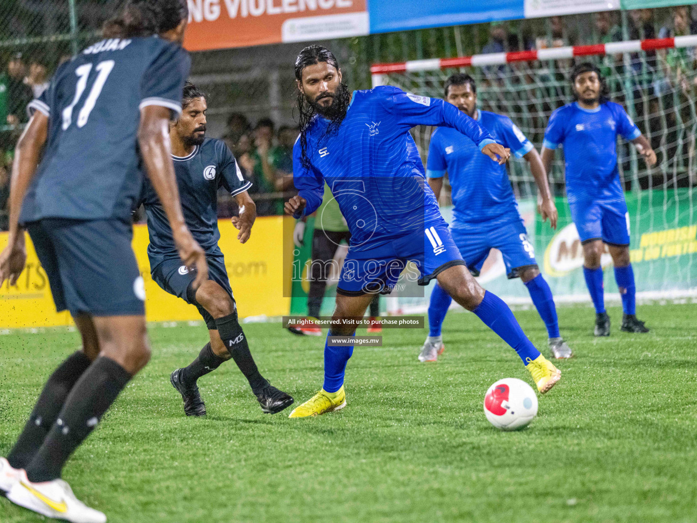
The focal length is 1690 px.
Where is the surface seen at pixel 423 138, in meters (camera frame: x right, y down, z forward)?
(1.17, -1.92, 26.48)

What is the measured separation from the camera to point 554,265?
2248 centimetres

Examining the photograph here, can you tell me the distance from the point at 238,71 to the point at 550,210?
2670cm

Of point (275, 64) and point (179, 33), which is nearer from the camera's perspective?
point (179, 33)

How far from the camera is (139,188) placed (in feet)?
20.9

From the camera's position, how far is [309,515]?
19.3 feet

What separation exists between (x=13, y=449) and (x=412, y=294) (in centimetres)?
1699

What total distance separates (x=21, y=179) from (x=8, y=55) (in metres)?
20.1

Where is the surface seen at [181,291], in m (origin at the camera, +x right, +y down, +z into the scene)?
(-1.00, 0.18, 10.13)

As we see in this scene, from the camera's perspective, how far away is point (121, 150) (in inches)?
242

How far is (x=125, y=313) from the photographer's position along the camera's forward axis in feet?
19.8

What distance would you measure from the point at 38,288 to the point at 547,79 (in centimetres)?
820

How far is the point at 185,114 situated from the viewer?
10.4 m

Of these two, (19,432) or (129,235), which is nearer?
(129,235)

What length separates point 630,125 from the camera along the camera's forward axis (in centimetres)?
1638

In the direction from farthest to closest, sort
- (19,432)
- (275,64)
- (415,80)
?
(275,64), (415,80), (19,432)

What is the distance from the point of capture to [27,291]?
74.9 ft

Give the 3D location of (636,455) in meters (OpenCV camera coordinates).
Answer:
(1.20, 0.81, 7.03)

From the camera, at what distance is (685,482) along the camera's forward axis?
618 cm

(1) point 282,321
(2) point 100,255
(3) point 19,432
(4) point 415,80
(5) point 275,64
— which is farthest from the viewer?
(5) point 275,64

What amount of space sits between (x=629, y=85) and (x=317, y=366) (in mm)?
10674

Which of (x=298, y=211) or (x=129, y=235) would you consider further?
(x=298, y=211)

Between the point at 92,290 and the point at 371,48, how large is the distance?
22.4 m
